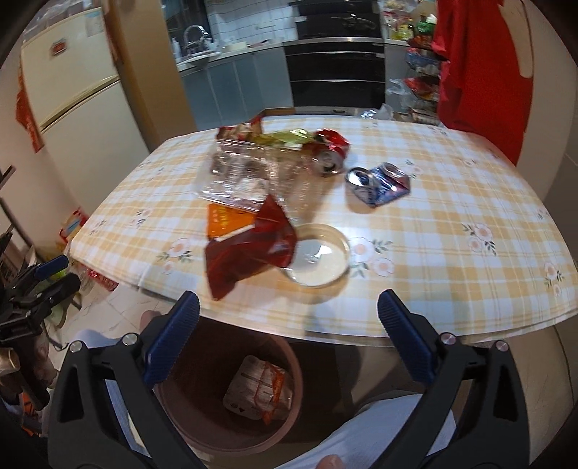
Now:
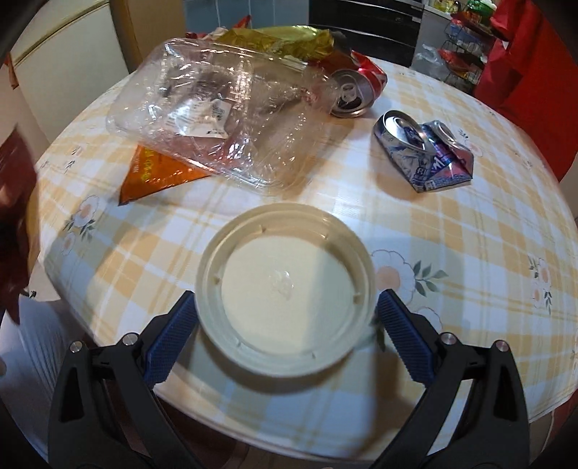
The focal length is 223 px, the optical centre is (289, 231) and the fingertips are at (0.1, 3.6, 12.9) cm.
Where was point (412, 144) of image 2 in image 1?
[363, 185]
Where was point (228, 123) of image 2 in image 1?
[269, 191]
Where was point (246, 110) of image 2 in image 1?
[277, 183]
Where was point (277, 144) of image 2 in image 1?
[296, 199]
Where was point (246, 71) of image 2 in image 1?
[270, 159]
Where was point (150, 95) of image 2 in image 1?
[217, 177]
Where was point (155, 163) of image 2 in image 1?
[228, 216]
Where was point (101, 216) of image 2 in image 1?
[195, 248]
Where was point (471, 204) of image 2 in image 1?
[409, 205]
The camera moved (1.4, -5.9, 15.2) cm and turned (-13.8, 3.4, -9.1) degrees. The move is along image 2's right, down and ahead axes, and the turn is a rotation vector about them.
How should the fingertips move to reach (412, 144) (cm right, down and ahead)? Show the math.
Match in image 1: (363, 185)
Lens distortion: too large to triangulate
Depth by eye ≈ 14.0 cm
Right of the camera ≈ 9.2 cm
Down from the camera ≈ -6.5 cm
From the fingertips = (right, down, depth) − fingertips = (9.2, -6.5, 14.0) − (0.1, 3.6, 12.9) = (9.1, -10.1, 1.1) cm
Is that point where the fingertips would close? no
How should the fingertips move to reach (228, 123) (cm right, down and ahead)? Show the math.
Match in image 1: (269, 191)
Lens distortion: too large to triangulate
Depth by eye ≈ 15.2 cm
Right of the camera ≈ -4.7 cm
Down from the camera ≈ -8.3 cm
From the fingertips = (right, down, depth) − fingertips = (-4.7, -8.3, 15.2) − (0.1, 3.6, 12.9) = (-4.8, -11.9, 2.3) cm
Is that point where the fingertips would close? no
